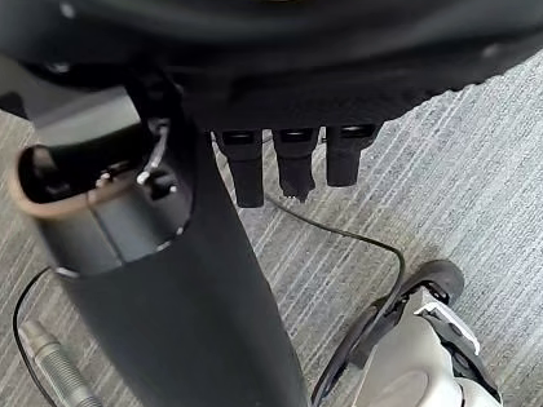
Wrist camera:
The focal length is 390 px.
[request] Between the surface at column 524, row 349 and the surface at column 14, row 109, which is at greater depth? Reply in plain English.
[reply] Given the surface at column 524, row 349 and the surface at column 14, row 109, the farther one from the lens is the surface at column 524, row 349.
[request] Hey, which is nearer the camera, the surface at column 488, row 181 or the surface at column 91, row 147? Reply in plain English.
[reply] When the surface at column 488, row 181 and the surface at column 91, row 147 are compared by distance to the camera, the closer is the surface at column 91, row 147.
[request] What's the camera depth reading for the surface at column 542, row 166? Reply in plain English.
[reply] The surface at column 542, row 166 sits 55.9 cm from the camera.
